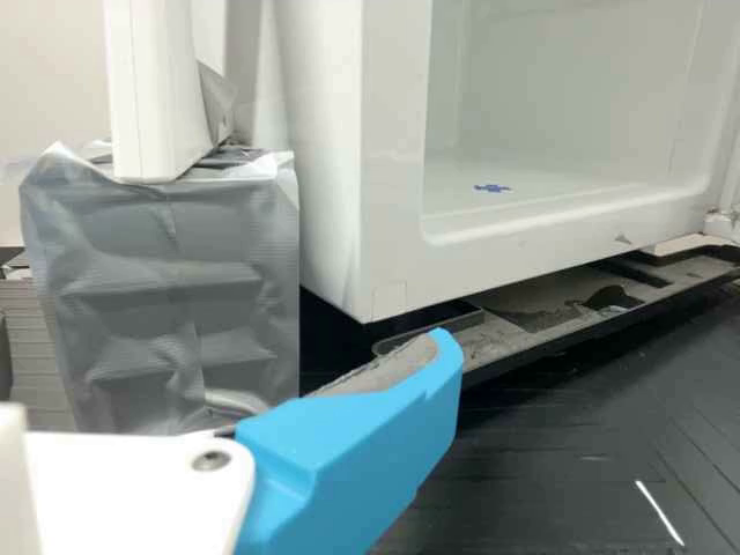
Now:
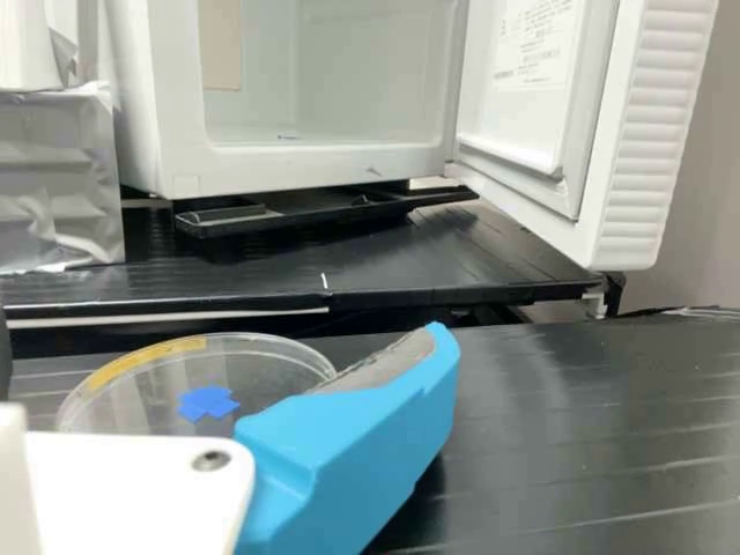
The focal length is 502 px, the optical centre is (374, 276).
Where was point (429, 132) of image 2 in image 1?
[690, 173]
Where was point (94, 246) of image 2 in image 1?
[257, 402]
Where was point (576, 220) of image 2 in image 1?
out of view
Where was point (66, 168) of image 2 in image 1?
[224, 292]
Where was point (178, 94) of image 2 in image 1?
[391, 162]
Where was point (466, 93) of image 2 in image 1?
out of view
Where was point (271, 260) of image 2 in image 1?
[521, 425]
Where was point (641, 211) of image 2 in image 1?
out of view
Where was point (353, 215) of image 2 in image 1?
[616, 325]
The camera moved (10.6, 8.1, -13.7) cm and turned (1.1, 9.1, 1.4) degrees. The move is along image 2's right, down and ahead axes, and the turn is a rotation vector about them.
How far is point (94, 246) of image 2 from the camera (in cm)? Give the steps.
Match in image 1: (257, 402)
Lens distortion: small
With the camera's turn undone = (257, 402) rotated by (-1.1, -9.1, -1.4) degrees = (172, 423)
Shift in y = 423 - 246 = 177 px
Pixels from centre = 423 - 276 = 147 px
Depth = (focal length · move down - pixels from centre · move ahead) / shift = (502 · 8.1 - 147 · (-13.7)) / 177 = (4066.2 - (-2013.9)) / 177 = 6080.1 / 177 = 34.4 cm
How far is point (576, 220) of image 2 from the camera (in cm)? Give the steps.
Match in image 1: out of view, so can't triangulate
Depth ≈ 26.4 cm
